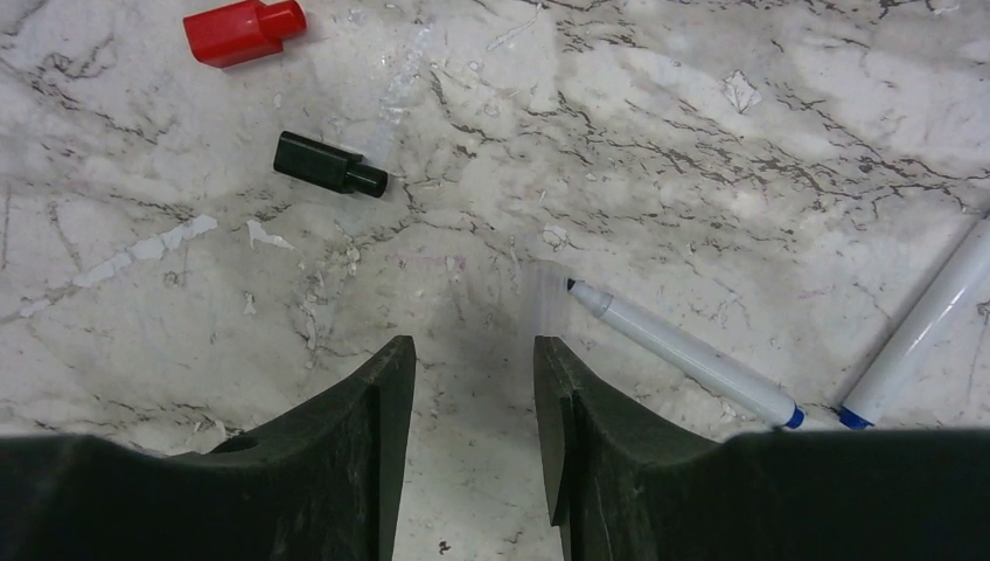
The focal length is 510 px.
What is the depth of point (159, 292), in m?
0.18
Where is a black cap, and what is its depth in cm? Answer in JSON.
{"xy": [314, 163], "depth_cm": 15.3}
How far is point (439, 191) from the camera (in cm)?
16.2
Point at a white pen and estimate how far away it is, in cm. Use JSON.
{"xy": [723, 374], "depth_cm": 16.0}
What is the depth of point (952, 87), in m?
0.14
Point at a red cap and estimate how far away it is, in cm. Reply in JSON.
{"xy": [235, 34], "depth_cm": 14.8}
